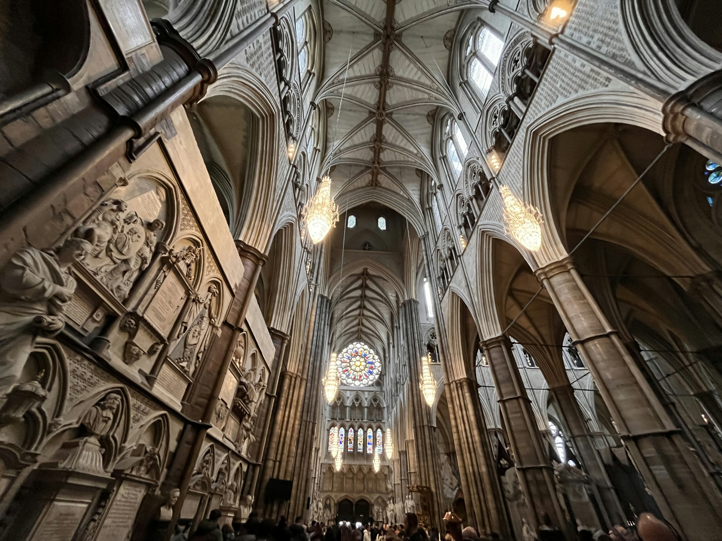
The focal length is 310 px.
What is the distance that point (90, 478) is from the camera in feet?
9.51

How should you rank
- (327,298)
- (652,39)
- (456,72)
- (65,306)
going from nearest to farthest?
1. (65,306)
2. (652,39)
3. (456,72)
4. (327,298)

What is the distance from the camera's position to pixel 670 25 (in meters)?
4.82

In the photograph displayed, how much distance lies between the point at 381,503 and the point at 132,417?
3075 centimetres

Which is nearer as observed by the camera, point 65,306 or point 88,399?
point 65,306

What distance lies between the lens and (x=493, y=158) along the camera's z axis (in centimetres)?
1010

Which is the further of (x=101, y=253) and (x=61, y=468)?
(x=101, y=253)

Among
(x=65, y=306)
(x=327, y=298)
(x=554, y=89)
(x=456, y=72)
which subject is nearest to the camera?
(x=65, y=306)

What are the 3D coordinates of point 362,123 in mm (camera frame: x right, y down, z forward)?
(102, -7603, 16000)

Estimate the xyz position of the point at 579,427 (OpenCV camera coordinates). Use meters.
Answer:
(8.39, 6.05, 11.89)

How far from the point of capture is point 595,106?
6.13m

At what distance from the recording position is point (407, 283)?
22.7 m

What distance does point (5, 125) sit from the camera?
2.19 m

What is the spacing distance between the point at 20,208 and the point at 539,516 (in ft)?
36.8

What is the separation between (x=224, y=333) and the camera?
596cm

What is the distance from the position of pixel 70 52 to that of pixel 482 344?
11515mm

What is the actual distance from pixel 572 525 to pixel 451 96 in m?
14.9

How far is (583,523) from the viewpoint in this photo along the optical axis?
8391 mm

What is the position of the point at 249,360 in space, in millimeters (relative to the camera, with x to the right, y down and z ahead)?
(-2779, 2266, 7750)

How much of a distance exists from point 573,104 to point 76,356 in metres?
9.25

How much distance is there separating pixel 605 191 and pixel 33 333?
1245cm

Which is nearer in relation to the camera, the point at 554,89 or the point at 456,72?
the point at 554,89

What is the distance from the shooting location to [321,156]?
1579 centimetres
